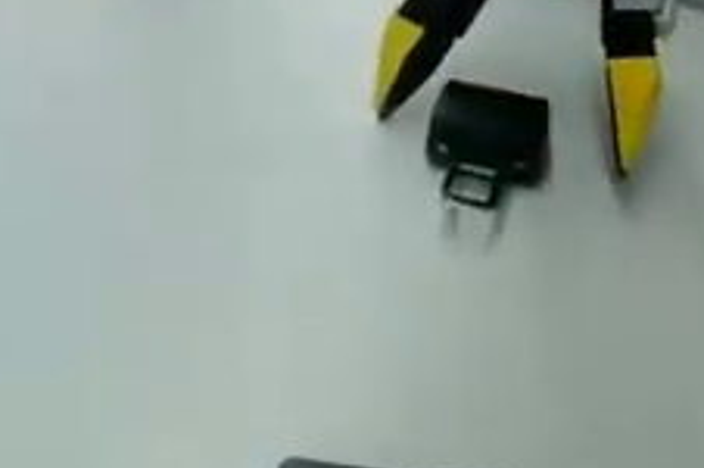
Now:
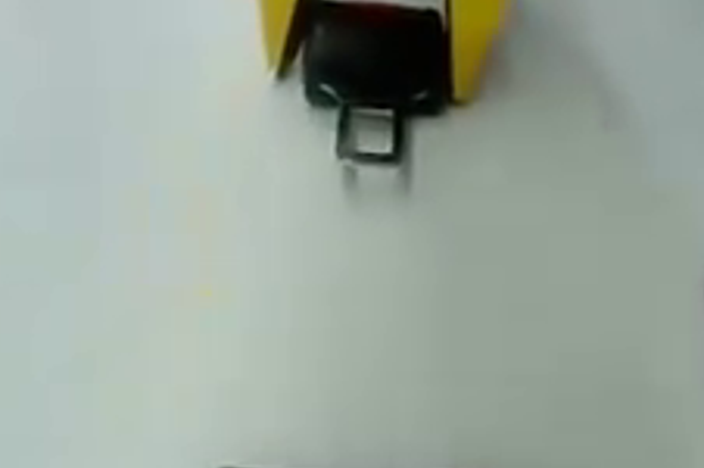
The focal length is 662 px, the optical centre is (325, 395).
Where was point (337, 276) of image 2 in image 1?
[417, 323]
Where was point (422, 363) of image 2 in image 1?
[483, 406]
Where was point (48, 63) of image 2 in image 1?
[177, 110]
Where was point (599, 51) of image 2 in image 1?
[681, 162]
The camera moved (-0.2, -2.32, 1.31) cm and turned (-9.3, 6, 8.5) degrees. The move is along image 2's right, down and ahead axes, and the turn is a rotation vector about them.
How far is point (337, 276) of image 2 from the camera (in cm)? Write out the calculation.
In image 1: (417, 323)
Lens distortion: small
With the camera's turn undone = (417, 323) rotated by (9.3, -6, -8.5) degrees = (329, 205)
Disparity in y = 205 - 276 = -71 px
Pixels from centre = 205 - 395 = -190 px
Depth = (focal length * move down - pixels from centre * move ahead) / disparity = (662 * (-2.32) - (-190) * 1.31) / (-71) = (-1535.84 - (-248.9)) / (-71) = -1286.94 / (-71) = 18.1 cm
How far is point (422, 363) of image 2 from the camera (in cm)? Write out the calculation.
In image 1: (483, 406)
Lens distortion: small
With the camera's turn undone = (483, 406) rotated by (9.3, -6, -8.5) degrees = (405, 281)
Disparity in y = 281 - 363 = -82 px
Pixels from centre = 281 - 395 = -114 px
Depth = (focal length * move down - pixels from centre * move ahead) / disparity = (662 * (-2.32) - (-114) * 1.31) / (-82) = (-1535.84 - (-149.34)) / (-82) = -1386.5 / (-82) = 16.9 cm
